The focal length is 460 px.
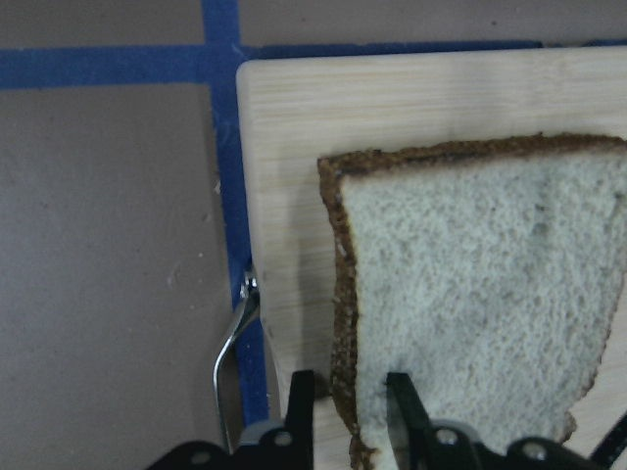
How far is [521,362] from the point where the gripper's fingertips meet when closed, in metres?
0.06

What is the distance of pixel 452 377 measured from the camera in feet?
0.51

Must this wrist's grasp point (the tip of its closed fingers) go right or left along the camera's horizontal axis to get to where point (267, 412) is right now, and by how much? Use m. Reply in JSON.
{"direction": "left", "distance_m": 0.030}

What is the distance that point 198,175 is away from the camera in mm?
139

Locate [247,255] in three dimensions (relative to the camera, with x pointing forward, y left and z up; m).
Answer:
(0.151, 0.023, -0.007)

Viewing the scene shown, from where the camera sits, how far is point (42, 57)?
119 millimetres

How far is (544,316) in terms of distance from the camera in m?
0.16

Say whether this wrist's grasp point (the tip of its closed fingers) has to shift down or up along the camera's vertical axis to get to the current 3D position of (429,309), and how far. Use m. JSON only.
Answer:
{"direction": "up", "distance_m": 0.034}

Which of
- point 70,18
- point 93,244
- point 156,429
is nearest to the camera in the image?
point 70,18

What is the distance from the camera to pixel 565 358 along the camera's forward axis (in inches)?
6.57

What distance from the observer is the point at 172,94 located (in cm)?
13.0

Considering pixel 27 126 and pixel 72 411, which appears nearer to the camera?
pixel 27 126

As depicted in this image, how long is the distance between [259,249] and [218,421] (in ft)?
0.24

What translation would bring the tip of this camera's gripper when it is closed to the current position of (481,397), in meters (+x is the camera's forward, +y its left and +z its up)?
(0.001, -0.047, 0.000)

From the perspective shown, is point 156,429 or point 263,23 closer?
point 263,23

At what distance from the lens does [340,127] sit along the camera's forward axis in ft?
0.44

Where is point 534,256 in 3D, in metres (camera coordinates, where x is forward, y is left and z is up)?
(0.149, -0.072, -0.007)

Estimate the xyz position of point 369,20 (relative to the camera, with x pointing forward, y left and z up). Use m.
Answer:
(0.136, -0.016, 0.064)

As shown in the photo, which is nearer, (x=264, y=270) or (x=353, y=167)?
(x=353, y=167)

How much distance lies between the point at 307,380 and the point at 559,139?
11.3 centimetres

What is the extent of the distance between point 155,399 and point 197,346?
2.5cm

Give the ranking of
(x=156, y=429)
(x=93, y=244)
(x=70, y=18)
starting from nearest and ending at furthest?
(x=70, y=18)
(x=93, y=244)
(x=156, y=429)

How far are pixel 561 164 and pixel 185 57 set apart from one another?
11.7 cm

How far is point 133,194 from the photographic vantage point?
13.6 centimetres

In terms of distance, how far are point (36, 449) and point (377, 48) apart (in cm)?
17.5

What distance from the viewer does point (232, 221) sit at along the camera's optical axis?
14.6cm

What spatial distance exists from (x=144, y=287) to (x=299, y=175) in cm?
6.2
